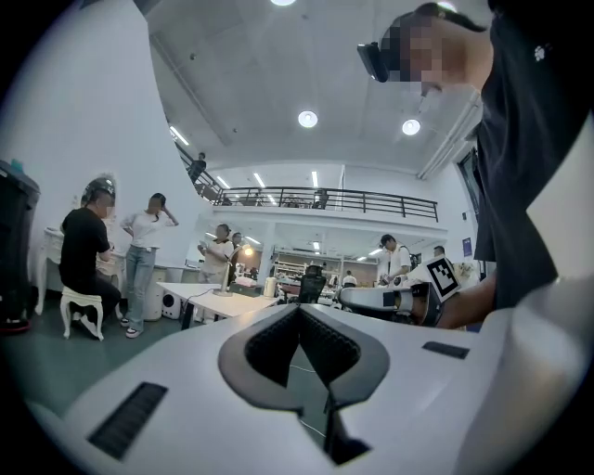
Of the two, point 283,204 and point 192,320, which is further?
point 283,204

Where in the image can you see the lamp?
[243,253]

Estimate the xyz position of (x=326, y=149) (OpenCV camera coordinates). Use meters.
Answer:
(1.052, -3.138, 4.515)

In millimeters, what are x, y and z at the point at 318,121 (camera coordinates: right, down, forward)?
(725, -3855, 3850)

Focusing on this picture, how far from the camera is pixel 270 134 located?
15.360 ft

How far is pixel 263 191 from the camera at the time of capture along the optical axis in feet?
16.480

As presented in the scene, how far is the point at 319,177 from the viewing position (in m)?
6.347

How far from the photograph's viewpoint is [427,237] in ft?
10.513

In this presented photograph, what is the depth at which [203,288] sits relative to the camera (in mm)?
999

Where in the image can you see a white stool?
(82, 297)

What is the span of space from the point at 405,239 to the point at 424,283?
15.373 feet

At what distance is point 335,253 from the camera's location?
3.793 metres

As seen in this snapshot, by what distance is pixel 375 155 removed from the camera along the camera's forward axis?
13.672ft

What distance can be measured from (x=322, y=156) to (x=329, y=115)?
4.644 ft

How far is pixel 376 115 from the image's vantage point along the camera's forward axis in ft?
10.428

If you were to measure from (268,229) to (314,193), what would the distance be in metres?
1.897

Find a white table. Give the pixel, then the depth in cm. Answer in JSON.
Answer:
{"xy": [217, 301], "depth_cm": 72.9}

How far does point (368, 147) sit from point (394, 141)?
95.9 cm

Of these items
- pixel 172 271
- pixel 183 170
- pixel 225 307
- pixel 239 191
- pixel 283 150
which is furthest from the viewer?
pixel 239 191

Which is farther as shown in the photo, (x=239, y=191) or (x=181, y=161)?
(x=239, y=191)
